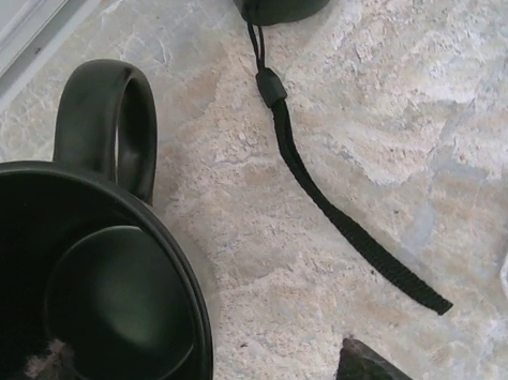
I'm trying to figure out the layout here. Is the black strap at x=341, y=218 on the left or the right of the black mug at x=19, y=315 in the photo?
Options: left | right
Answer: right
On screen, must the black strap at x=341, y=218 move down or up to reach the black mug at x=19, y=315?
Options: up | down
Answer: down
